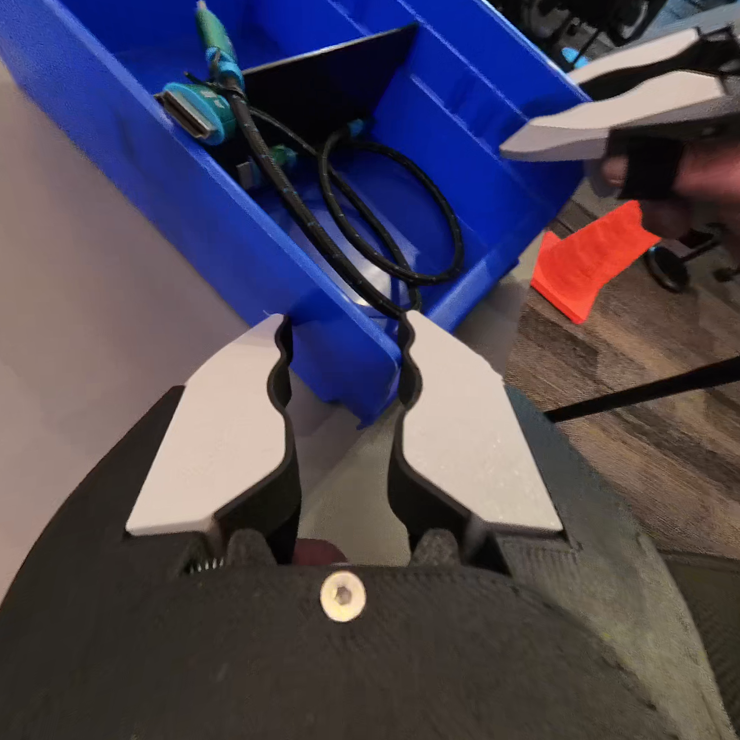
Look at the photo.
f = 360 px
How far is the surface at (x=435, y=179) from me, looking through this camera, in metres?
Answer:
0.265 metres.
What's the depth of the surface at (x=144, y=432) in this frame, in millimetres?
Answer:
76 millimetres.
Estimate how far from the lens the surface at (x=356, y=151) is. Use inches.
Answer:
10.3 inches.
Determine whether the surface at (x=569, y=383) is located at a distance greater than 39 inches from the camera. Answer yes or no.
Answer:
Yes.
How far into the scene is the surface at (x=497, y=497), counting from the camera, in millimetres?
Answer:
69 millimetres.
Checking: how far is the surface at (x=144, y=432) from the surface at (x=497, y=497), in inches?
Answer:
2.9 inches.
